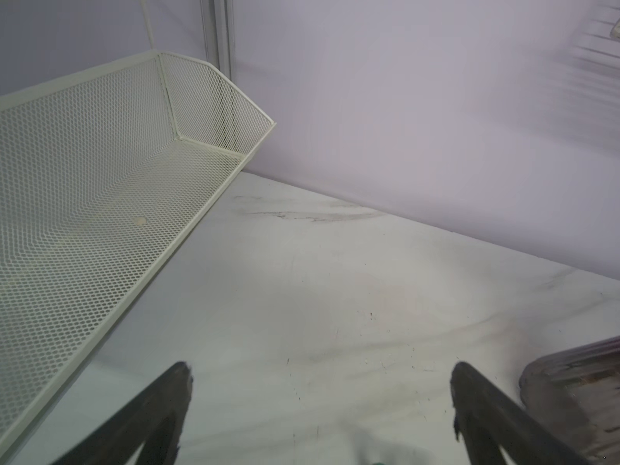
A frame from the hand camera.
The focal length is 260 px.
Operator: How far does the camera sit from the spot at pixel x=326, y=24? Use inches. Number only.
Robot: 14.8
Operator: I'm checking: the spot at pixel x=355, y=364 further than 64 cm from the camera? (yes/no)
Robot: no
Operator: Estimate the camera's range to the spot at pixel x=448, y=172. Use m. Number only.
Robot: 0.459
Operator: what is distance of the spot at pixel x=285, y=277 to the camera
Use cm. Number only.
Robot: 39.5
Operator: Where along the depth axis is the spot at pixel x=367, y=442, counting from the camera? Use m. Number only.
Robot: 0.270
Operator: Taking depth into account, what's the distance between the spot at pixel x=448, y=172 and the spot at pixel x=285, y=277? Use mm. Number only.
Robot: 337
